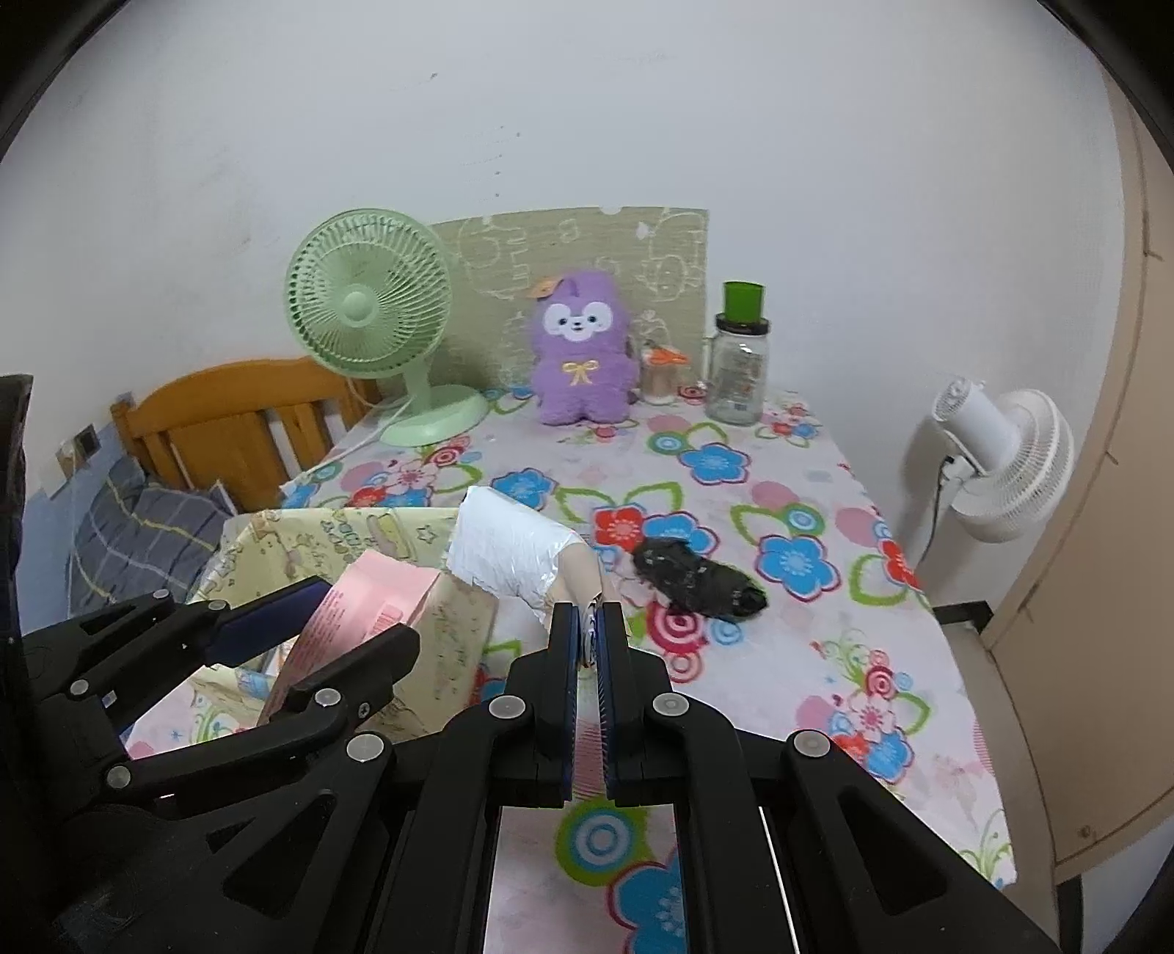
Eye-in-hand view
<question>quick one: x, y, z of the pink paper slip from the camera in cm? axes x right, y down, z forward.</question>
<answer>[-7.6, 3.3, 15.5]</answer>
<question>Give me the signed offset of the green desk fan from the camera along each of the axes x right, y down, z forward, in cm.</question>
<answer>[-23.7, -23.2, 42.0]</answer>
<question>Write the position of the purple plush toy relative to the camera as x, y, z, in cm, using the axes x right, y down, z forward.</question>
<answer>[0.2, -16.8, 56.6]</answer>
